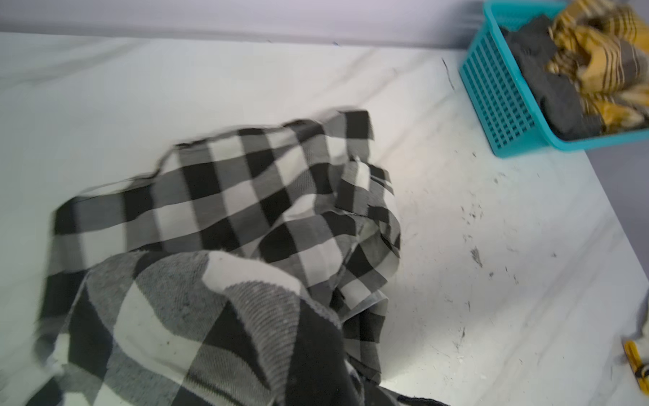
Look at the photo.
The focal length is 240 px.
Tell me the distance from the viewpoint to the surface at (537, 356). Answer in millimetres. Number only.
365
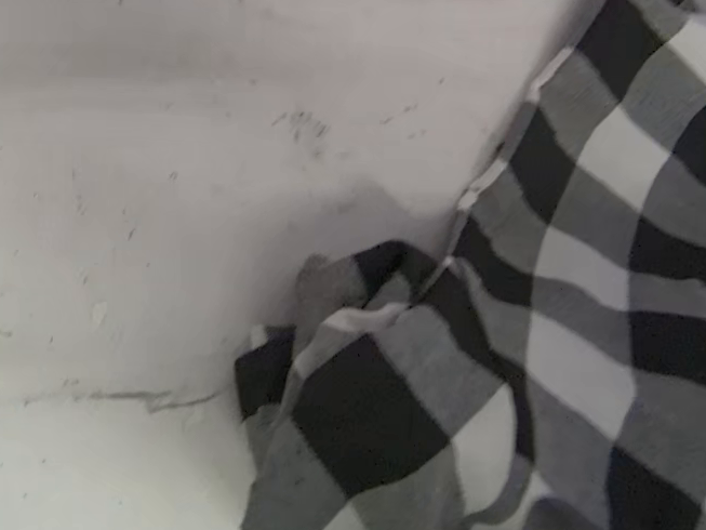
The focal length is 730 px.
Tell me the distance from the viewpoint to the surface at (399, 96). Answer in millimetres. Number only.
361
